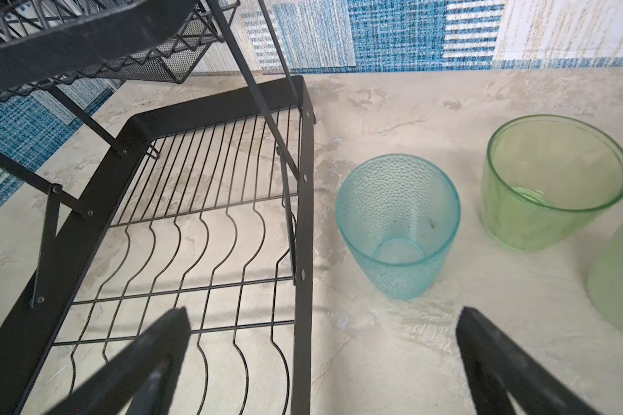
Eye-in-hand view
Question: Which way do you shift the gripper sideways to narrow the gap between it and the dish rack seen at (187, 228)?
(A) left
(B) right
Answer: (A) left

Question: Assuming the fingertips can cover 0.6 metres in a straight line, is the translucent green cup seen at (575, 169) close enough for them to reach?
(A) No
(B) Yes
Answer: (B) Yes

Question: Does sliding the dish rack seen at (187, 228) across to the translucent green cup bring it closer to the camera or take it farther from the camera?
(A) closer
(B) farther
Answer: (A) closer

